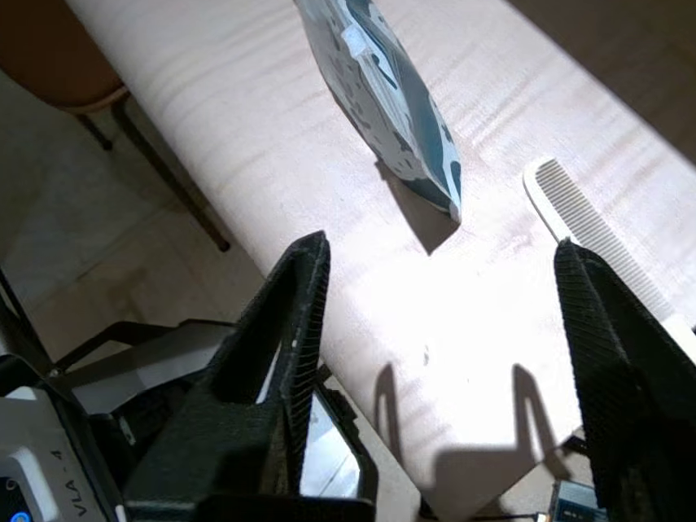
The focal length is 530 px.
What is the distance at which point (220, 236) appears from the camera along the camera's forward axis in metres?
1.195

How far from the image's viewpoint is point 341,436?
76.5 cm

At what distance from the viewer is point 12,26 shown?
0.796m

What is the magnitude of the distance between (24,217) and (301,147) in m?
1.302

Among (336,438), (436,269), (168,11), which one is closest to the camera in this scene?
(436,269)

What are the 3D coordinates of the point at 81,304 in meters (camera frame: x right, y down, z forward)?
(-0.599, 0.099, 1.244)

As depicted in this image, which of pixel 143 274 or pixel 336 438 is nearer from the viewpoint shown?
pixel 336 438

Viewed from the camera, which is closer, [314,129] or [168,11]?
[314,129]

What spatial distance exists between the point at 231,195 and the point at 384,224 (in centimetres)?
9.2

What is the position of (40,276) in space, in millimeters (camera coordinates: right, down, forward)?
(-712, 36, 1286)

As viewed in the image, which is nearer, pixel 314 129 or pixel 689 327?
pixel 689 327

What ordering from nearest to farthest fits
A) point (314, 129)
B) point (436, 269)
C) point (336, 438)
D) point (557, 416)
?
point (557, 416)
point (436, 269)
point (314, 129)
point (336, 438)

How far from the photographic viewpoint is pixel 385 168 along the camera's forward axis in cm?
28.7

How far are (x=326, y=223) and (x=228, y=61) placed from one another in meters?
0.126

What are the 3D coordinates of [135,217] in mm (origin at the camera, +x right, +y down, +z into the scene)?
(-498, -105, 1291)

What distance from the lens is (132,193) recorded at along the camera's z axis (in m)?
1.313

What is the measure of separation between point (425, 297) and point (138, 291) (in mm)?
1094

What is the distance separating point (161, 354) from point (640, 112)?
0.765 meters

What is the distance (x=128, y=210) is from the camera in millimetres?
1301

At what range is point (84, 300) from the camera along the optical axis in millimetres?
1246

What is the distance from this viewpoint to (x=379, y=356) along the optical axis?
25.9 centimetres

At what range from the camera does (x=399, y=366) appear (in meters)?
0.254

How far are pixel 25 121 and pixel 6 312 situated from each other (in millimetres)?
1122
